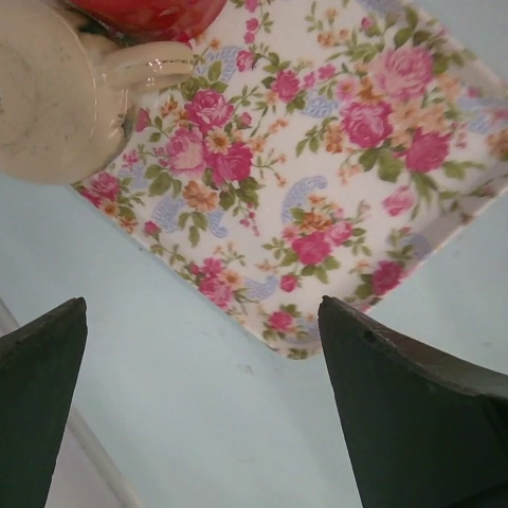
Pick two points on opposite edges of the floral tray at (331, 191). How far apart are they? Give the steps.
Physical span ~ 19.3 cm
Opposite edges: (197, 56), (431, 252)
Apparent span = sqrt((431 - 197)**2 + (252 - 56)**2) = 305 px
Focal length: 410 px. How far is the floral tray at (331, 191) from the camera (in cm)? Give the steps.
Distance from the camera = focal length * physical span / apparent span = 410 * 19.3 / 305 = 25.9 cm
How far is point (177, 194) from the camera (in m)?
0.292
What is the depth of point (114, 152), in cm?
24.3
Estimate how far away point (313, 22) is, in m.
0.241
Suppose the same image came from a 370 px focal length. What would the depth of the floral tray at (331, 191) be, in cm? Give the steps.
Distance from the camera = focal length * physical span / apparent span = 370 * 19.3 / 305 = 23.4 cm
